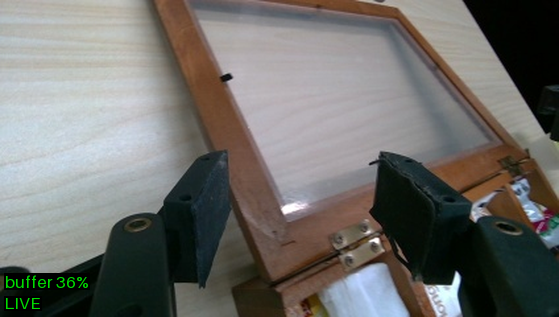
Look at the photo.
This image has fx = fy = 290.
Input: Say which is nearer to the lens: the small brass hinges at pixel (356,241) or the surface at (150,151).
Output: The small brass hinges at pixel (356,241)
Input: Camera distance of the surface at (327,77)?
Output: Approx. 0.234 m
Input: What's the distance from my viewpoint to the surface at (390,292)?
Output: Approx. 0.128 m
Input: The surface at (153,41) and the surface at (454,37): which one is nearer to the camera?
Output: The surface at (153,41)
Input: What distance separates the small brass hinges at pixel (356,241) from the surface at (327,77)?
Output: Approx. 0.151 m
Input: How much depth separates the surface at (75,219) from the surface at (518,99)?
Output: Approx. 0.300 m
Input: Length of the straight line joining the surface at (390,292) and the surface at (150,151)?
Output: Approx. 0.133 m
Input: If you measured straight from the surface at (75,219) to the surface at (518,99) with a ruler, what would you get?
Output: Approx. 0.546 m
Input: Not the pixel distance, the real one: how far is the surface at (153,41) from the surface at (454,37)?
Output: Approx. 0.402 m
